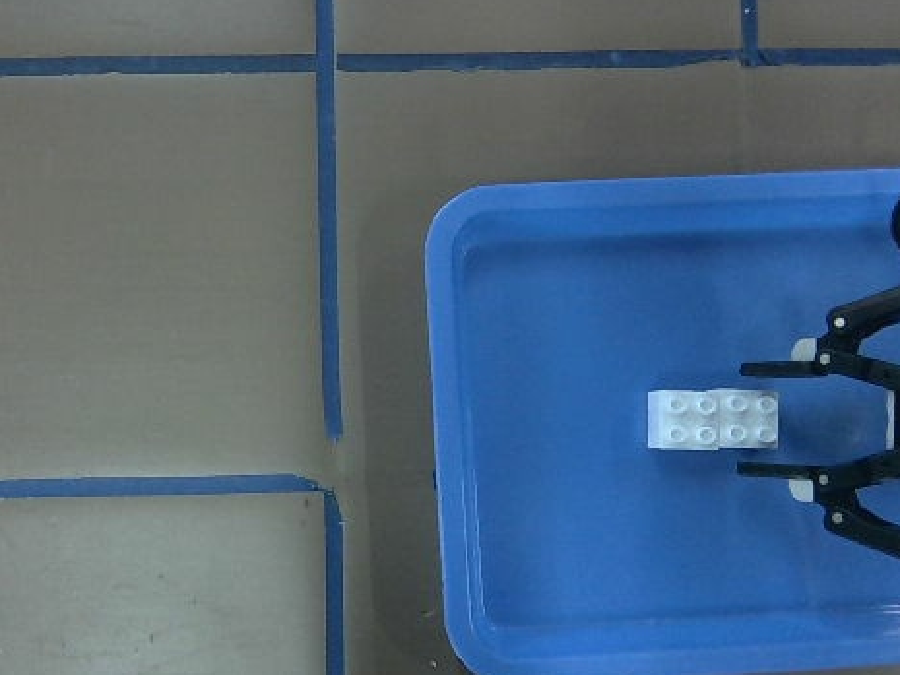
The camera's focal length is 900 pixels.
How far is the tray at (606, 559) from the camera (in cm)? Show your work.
True span ≈ 26.2 cm
Edges: (670, 180), (699, 673)
Apparent span = √((699 - 670)² + (673 - 180)²) = 494 px
Depth = focal length · true span / apparent span = 900 · 26.2 / 494 = 47.7 cm
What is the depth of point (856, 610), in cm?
50.2
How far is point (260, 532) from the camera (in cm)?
50.3
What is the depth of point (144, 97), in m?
0.514
